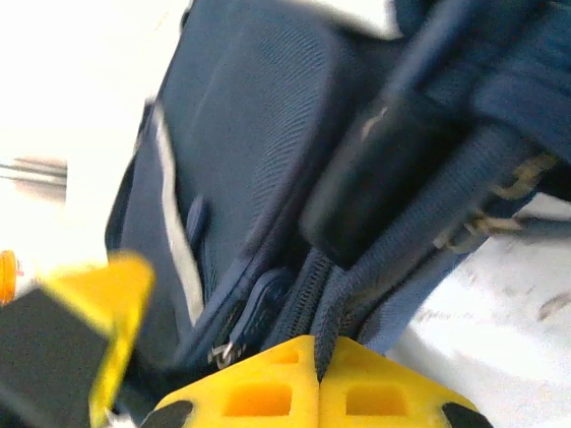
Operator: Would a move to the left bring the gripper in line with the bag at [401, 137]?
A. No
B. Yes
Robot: A
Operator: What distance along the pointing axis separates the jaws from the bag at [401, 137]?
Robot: 0.005 m.
